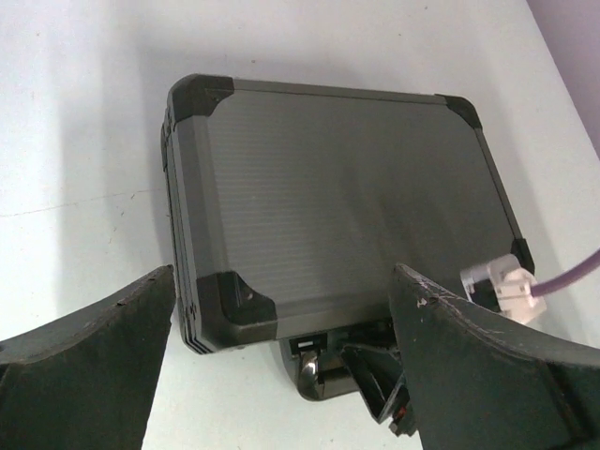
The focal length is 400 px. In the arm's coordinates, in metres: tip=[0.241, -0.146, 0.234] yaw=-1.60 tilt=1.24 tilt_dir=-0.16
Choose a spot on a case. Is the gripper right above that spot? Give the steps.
Case: at (335, 183)
Going straight down, the gripper lands at: (211, 318)
Offset right in the image ≈ 0.092 m
Offset up in the image ≈ 0.110 m
Image right, in the arm's axes = (cos(yaw), sin(yaw)) = (cos(-1.60), sin(-1.60)) = (-0.029, -1.000)
Image up, in the arm's axes = (-sin(yaw), cos(yaw)) = (1.000, -0.029)
Move = offset right * image right + offset up * image up = 0.092 * (-0.029, -1.000) + 0.110 * (1.000, -0.029) = (0.107, -0.095) m
Target = tip + move = (0.241, -0.146) + (0.107, -0.095) = (0.348, -0.241) m
Length of the move = sqrt(0.107^2 + (-0.095)^2) = 0.143 m
Lined up (within 0.02 m)? 0.143 >= 0.02, so no
